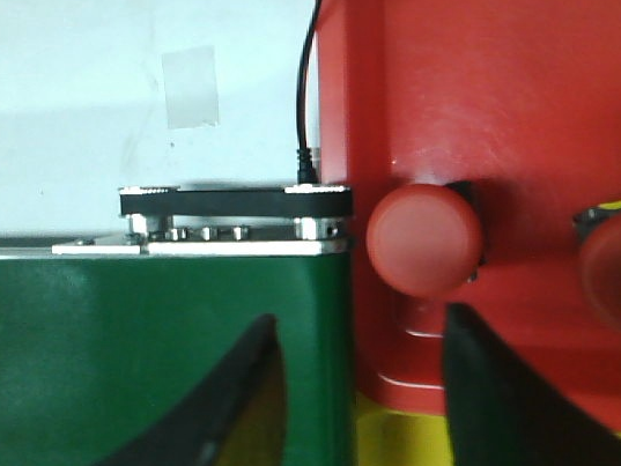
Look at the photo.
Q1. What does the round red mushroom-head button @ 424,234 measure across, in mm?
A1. Close to 38 mm.

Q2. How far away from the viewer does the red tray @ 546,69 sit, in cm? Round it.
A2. I'd estimate 24 cm.

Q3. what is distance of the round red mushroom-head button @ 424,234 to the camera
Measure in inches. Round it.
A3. That's 7 in.

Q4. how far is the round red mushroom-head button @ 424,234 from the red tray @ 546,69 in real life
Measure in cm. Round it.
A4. Close to 11 cm.

